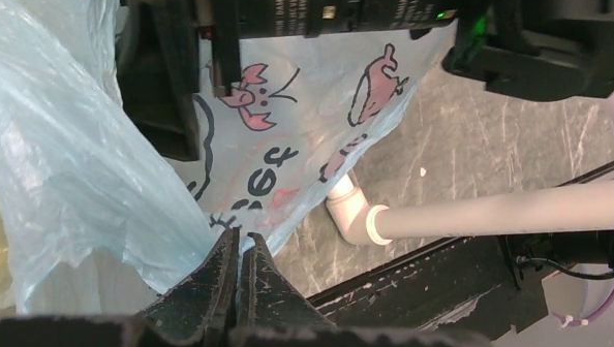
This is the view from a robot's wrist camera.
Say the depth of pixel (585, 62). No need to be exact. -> Somewhere near 20 cm.
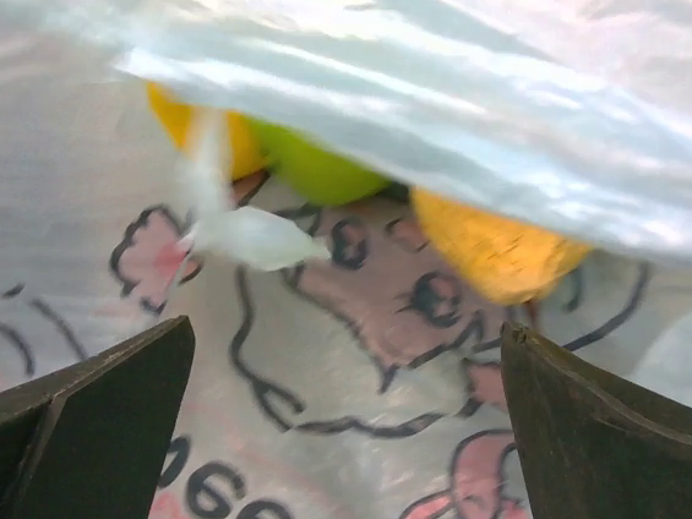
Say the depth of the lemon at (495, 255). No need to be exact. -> Somewhere near 16 cm.
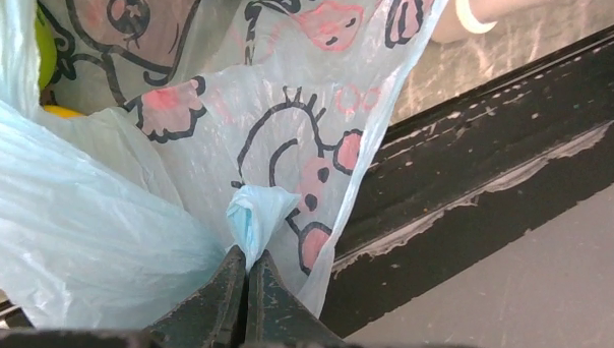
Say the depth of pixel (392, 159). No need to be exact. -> Somewhere near 32 cm.
